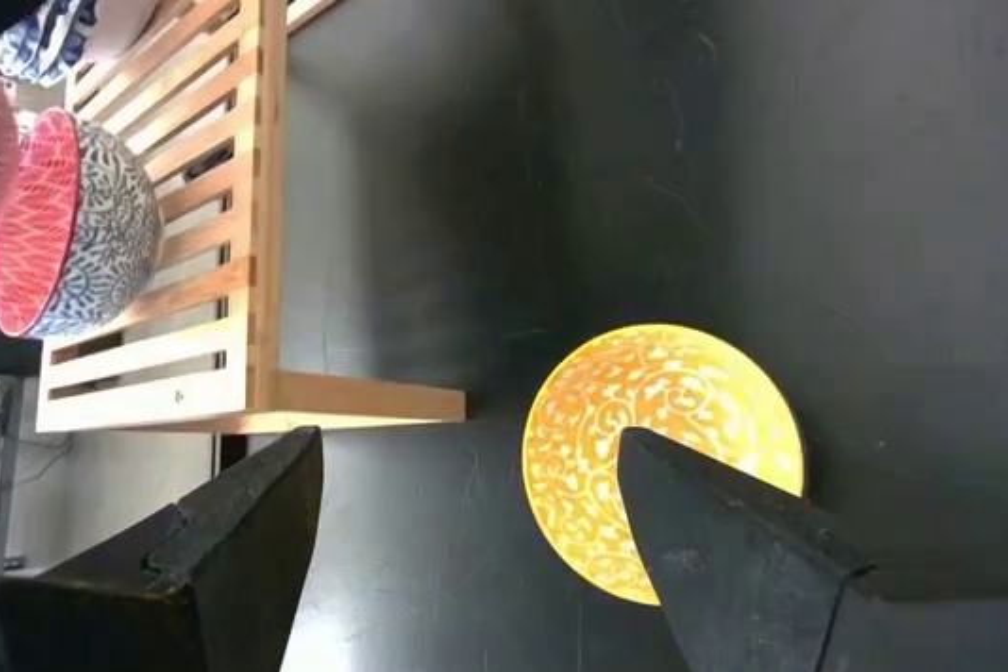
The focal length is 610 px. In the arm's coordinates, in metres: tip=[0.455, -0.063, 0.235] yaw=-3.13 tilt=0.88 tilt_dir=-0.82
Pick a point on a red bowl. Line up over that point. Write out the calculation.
Red bowl: pixel (72, 208)
Where the gripper would land: (757, 483)
Gap right in the picture ≈ -0.229 m
Gap up in the picture ≈ 0.127 m
Picture right, in the arm's axes = (cos(yaw), sin(yaw)) = (cos(-3.13), sin(-3.13)) = (-1.000, -0.012)
Picture up, in the arm's axes = (-sin(yaw), cos(yaw)) = (0.012, -1.000)
Move = gap right × picture right + gap up × picture up = -0.229 × (-1.000, -0.012) + 0.127 × (0.012, -1.000) = (0.231, -0.124) m
New position = tip + move = (0.455, -0.063) + (0.231, -0.124) = (0.686, -0.187) m
Distance to move = √(0.231² + (-0.124)²) = 0.262 m
Lined up before the move (within 0.02 m)? 0.262 ≥ 0.02, so no
